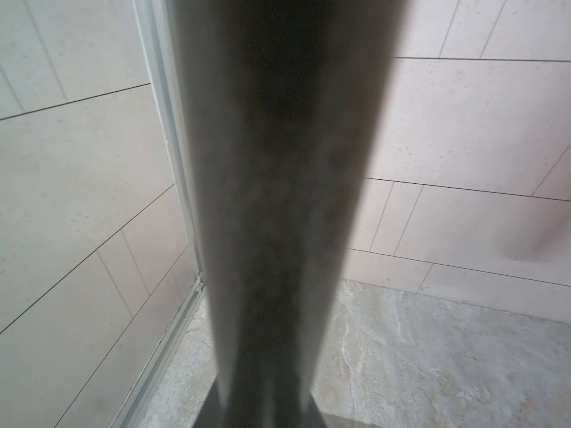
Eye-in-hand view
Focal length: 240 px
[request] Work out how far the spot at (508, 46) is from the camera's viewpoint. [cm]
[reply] 29.3 centimetres, roughly.
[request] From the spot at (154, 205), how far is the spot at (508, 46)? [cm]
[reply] 43.8 centimetres
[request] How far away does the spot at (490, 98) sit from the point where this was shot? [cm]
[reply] The spot at (490, 98) sits about 31.9 centimetres away.
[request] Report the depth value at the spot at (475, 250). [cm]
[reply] Around 40.8 centimetres.
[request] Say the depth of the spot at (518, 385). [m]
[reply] About 0.327 metres.
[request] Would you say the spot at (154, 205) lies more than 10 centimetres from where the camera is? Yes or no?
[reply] Yes
